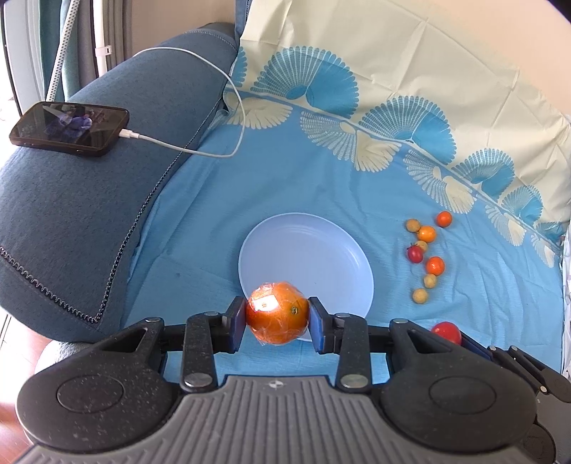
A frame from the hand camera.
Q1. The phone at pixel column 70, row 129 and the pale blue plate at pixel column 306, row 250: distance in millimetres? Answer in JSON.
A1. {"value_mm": 350}

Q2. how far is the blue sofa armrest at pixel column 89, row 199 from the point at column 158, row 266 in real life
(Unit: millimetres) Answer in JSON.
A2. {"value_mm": 135}

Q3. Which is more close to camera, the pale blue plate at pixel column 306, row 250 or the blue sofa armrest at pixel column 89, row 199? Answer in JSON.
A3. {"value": "blue sofa armrest"}

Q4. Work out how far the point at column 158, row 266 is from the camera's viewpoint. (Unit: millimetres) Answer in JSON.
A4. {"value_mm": 320}

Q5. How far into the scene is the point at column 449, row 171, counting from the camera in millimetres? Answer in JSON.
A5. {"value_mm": 588}

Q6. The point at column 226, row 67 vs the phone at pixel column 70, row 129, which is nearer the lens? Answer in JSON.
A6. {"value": "phone at pixel column 70, row 129"}

